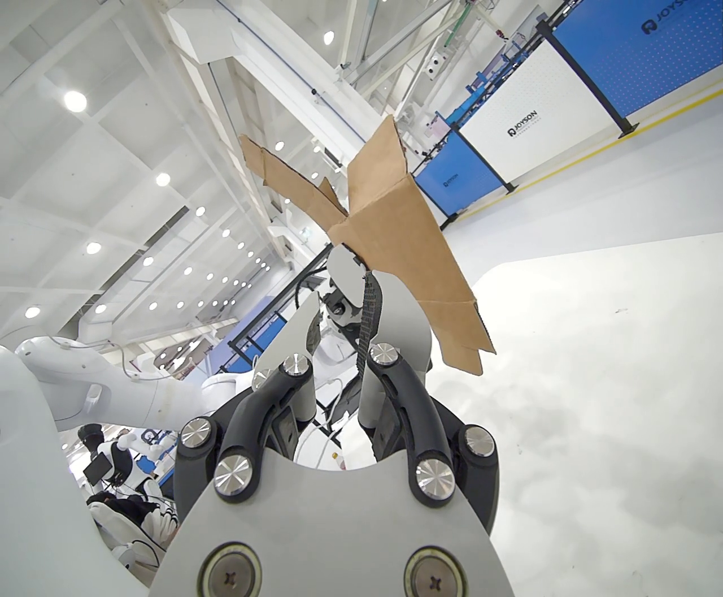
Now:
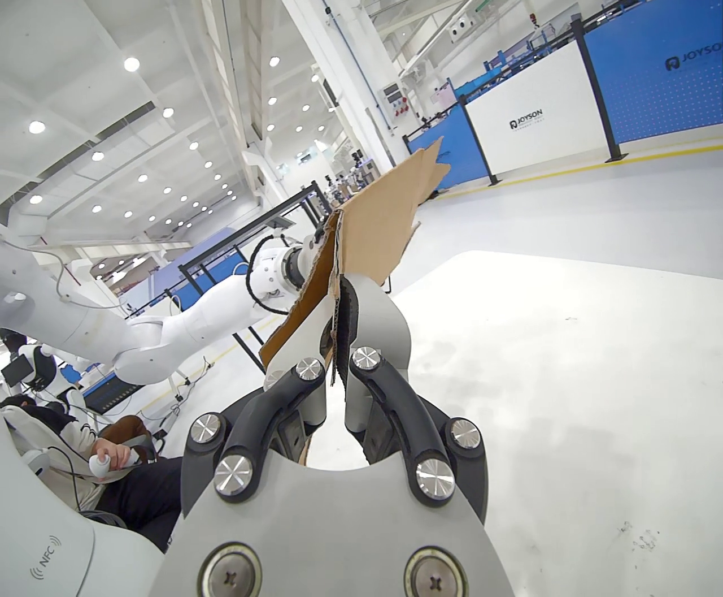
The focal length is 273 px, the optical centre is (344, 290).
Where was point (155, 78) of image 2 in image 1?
[184, 186]
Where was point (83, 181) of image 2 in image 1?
[138, 284]
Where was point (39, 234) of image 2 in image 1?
[106, 339]
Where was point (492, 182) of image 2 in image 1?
[509, 190]
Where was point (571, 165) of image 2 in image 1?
[583, 151]
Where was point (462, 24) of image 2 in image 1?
[435, 61]
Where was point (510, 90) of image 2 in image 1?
[499, 102]
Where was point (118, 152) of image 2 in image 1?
[164, 254]
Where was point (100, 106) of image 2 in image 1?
[144, 219]
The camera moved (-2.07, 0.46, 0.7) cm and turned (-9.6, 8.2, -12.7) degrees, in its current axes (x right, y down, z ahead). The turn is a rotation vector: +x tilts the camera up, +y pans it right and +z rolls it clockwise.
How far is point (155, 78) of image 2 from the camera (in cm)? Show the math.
Match in image 1: (184, 186)
Lens distortion: too large to triangulate
Estimated depth ~ 336.3 cm
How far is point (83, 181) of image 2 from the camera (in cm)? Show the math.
Match in image 1: (138, 284)
Lens distortion: too large to triangulate
Estimated depth ~ 402.4 cm
